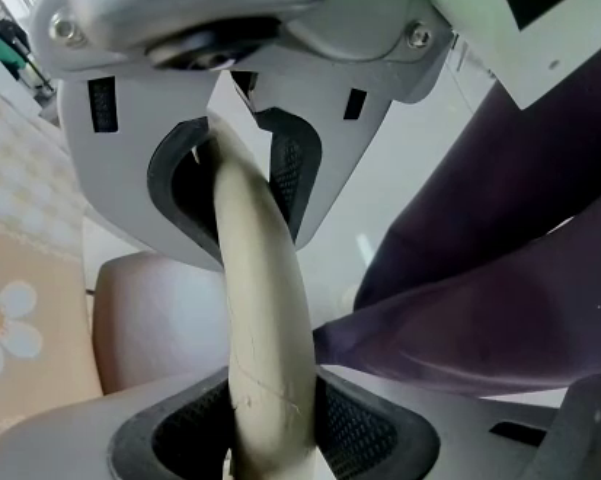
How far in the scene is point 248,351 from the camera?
0.069 meters

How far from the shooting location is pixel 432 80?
0.063m

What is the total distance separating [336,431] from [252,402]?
1.36 inches

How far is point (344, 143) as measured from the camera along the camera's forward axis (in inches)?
2.95

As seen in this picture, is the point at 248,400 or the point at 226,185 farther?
the point at 226,185

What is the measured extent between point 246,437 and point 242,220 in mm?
83

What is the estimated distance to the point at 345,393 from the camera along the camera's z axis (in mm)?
68

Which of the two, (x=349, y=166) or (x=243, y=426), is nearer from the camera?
(x=243, y=426)

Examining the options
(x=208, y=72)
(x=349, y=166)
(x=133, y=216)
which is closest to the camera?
(x=208, y=72)

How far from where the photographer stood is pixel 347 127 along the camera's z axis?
70mm

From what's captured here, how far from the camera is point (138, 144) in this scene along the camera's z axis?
4.6 cm

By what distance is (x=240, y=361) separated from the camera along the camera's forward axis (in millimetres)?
68

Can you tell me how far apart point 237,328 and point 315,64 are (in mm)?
86

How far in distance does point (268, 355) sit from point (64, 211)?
609 mm

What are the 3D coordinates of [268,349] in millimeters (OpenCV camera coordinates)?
(-10, 37, 68)

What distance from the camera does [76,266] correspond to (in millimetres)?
337

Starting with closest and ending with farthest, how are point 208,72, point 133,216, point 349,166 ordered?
point 208,72, point 133,216, point 349,166

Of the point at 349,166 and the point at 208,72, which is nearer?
the point at 208,72

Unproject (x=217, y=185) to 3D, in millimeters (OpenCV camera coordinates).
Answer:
(-38, -26, 97)

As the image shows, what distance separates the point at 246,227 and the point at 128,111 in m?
0.058

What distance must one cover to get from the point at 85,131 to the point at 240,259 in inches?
2.59

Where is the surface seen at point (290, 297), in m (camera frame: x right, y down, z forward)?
(-0.004, 0.021, 0.080)

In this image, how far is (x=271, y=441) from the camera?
5.5cm
